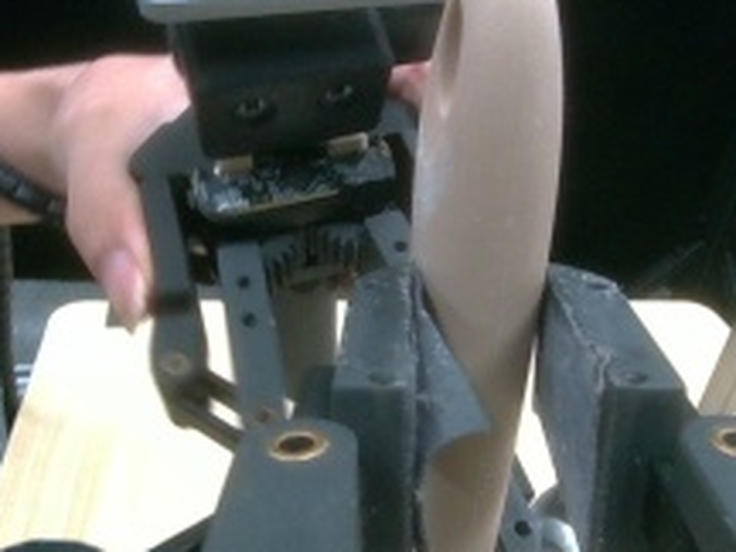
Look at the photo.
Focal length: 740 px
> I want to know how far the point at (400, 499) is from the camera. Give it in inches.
3.0
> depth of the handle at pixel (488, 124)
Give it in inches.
3.3
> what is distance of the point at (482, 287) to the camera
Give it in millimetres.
91
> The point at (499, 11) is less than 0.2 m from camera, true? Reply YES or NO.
YES
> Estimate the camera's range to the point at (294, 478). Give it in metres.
0.065
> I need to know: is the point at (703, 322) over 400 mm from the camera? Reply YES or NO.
YES
